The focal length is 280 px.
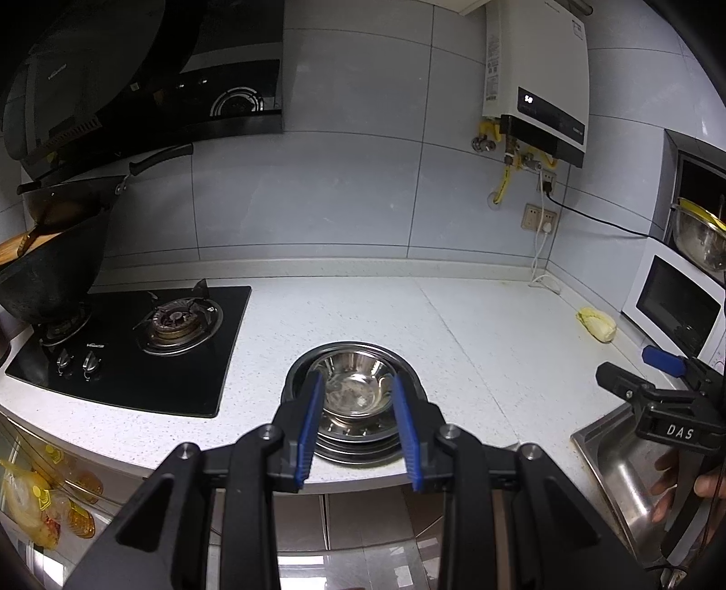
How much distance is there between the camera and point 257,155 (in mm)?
559

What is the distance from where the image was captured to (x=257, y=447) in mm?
68

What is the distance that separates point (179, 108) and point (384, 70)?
0.480m

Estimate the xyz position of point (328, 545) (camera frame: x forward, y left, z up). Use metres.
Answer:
(0.635, 0.099, -0.757)

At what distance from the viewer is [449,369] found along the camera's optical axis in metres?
0.464

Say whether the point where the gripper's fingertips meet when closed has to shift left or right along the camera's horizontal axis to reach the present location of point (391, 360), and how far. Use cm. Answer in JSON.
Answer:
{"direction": "right", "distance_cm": 4.6}

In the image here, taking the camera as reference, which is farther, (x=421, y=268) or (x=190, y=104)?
(x=421, y=268)

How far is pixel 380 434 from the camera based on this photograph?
11.81 inches

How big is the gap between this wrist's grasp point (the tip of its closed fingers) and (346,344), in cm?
28.3

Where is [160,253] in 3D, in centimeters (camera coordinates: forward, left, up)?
(62.6, 56.0, 14.8)

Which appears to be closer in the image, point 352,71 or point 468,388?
point 468,388

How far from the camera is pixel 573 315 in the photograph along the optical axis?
26.97 inches

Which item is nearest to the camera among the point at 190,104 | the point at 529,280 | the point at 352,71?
the point at 190,104

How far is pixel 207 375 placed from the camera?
0.392 metres

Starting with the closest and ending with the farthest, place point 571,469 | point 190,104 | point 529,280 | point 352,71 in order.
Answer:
point 571,469, point 190,104, point 352,71, point 529,280

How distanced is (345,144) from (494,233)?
0.512 metres

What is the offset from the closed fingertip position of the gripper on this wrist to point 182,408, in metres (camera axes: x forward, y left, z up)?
(0.197, 0.259, -0.114)

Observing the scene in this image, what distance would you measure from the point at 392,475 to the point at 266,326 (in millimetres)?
367

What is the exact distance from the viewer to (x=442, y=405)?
392 millimetres

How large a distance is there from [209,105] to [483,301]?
2.700ft

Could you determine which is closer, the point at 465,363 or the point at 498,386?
the point at 498,386

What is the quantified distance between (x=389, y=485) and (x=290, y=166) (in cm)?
66.1

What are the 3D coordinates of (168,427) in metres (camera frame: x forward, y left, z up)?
(0.296, 0.269, -0.171)

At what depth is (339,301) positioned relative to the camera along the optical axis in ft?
2.062

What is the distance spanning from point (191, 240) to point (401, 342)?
592 mm

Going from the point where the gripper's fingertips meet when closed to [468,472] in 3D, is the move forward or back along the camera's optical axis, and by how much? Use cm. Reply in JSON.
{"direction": "back", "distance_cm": 7.2}

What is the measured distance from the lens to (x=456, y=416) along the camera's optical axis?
0.373 metres
